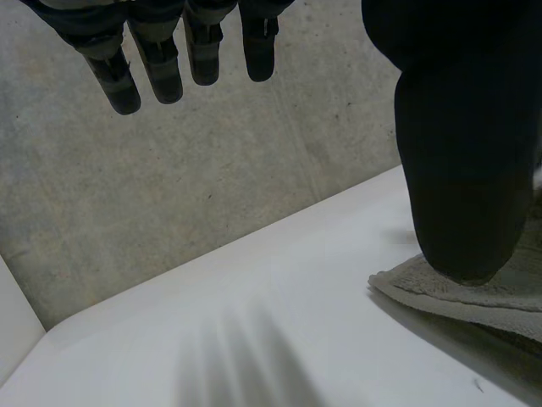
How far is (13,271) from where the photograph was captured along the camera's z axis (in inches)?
22.30

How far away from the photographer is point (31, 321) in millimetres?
544

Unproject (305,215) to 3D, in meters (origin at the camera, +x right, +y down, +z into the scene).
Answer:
(0.065, 0.018, 0.644)

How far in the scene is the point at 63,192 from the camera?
0.574 m

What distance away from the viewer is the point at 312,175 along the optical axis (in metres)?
0.696

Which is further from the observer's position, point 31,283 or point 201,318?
point 31,283

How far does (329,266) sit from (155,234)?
14.60 inches

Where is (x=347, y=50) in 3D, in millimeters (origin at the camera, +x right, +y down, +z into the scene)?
(158, -325, 689)

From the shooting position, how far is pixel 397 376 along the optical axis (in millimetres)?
204

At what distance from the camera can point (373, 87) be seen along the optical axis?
71.4 cm

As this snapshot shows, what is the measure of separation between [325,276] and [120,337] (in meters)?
0.267

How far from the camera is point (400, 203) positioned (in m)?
0.501

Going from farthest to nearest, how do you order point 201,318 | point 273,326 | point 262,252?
point 262,252
point 201,318
point 273,326

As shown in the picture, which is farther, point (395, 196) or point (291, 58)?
point (291, 58)

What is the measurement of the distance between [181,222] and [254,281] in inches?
10.43

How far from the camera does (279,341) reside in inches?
11.13

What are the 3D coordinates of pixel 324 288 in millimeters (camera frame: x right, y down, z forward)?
(54, 84, 341)

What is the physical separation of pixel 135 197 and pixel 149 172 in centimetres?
5.2

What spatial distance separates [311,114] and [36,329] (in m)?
0.627

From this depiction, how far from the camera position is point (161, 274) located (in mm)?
631

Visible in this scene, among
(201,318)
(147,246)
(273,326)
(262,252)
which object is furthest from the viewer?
(147,246)

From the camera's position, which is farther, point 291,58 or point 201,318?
point 291,58

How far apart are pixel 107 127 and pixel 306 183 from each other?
1.278 feet
